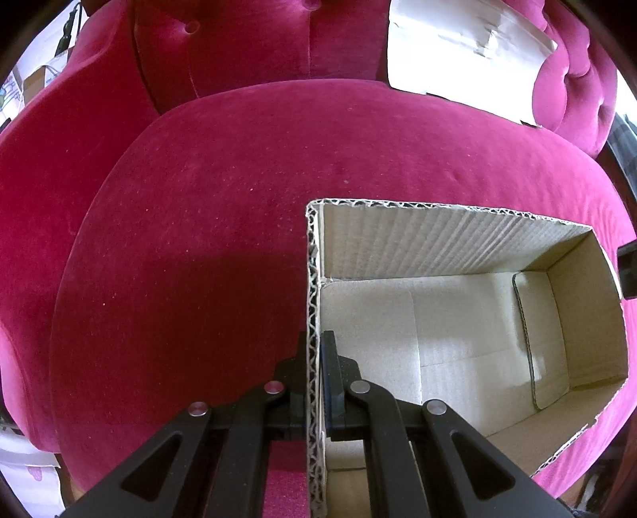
- checking depth order, the open cardboard box near (x=458, y=239) or the spot at (x=349, y=272) nearer the camera? Answer 'n/a' if you can't see it.
- the open cardboard box near (x=458, y=239)
- Between the spot at (x=498, y=421) and the spot at (x=493, y=423), what's the distance?
- 0.5 centimetres
